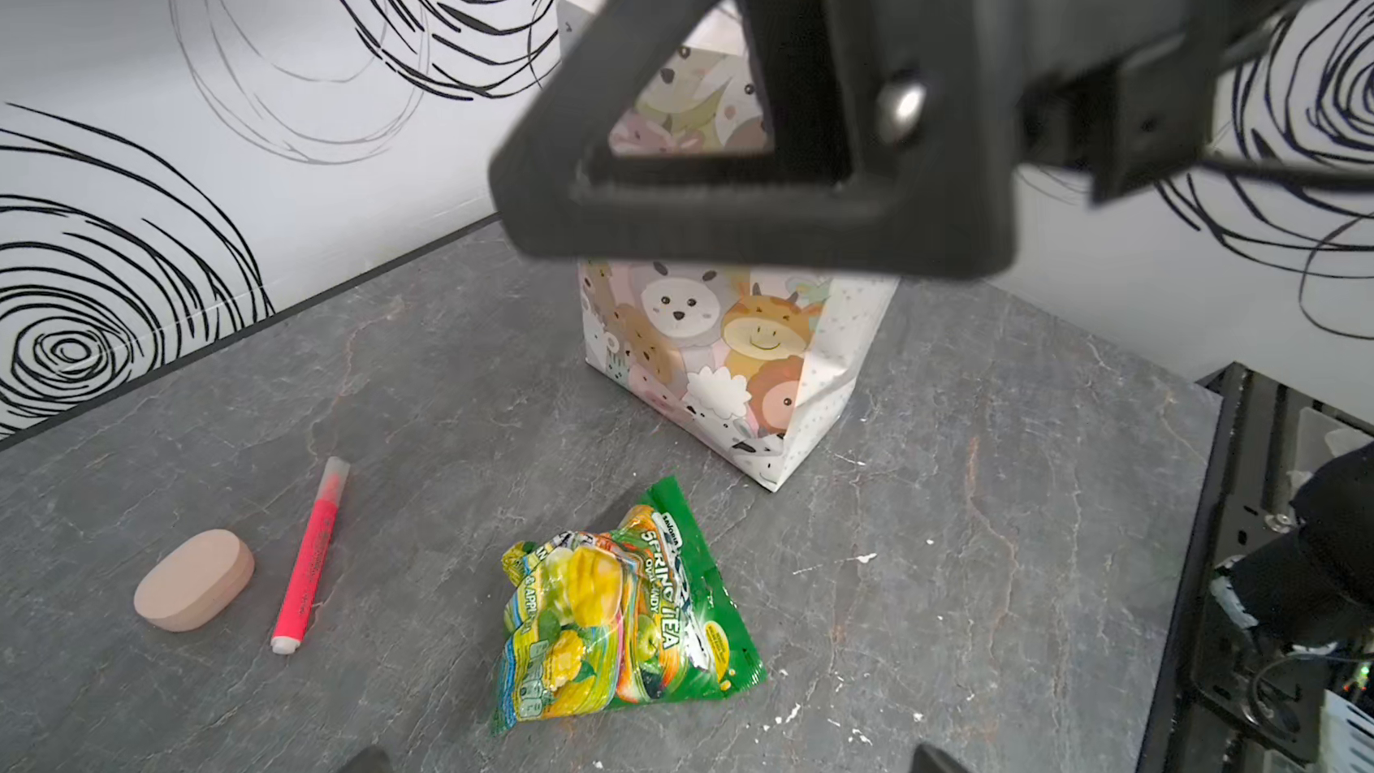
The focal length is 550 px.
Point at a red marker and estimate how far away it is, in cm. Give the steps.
Position in the image: (309, 554)
Endpoints: (282, 654), (343, 460)
Apparent size = √((343 − 282)² + (654 − 460)²) = 203 px
Actual size ≈ 13.2 cm
Depth = focal length × actual size / apparent size = 550 × 13.2 / 203 = 35.8 cm
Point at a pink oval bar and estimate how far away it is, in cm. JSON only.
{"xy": [194, 578], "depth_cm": 32.7}
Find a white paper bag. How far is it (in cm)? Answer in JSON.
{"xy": [725, 369], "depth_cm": 36.6}
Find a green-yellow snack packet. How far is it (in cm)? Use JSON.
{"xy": [622, 615], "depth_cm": 29.9}
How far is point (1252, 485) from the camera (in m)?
0.467
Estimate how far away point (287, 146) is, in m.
0.481
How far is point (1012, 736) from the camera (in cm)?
33.5
